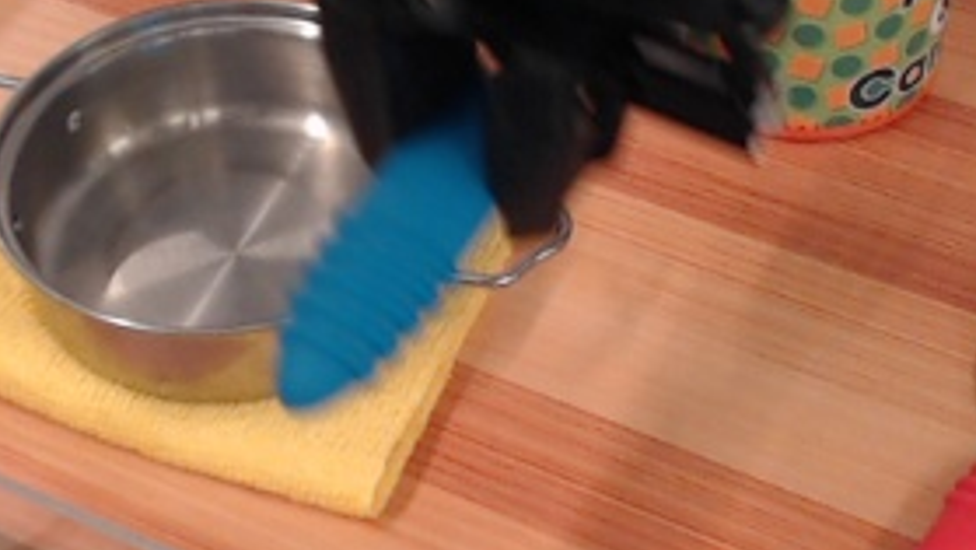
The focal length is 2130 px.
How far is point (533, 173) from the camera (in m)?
0.351
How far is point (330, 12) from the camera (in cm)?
34.9
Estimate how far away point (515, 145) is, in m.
0.348
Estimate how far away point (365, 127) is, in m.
0.370
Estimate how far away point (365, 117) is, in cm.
36.7
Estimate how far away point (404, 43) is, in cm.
35.5
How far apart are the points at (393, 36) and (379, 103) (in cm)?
1.5
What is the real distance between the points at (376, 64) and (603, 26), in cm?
4.3
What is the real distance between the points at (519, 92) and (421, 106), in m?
0.039
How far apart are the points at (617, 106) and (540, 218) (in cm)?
2.6
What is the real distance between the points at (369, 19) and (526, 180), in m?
0.038
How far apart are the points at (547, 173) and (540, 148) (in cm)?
0.6
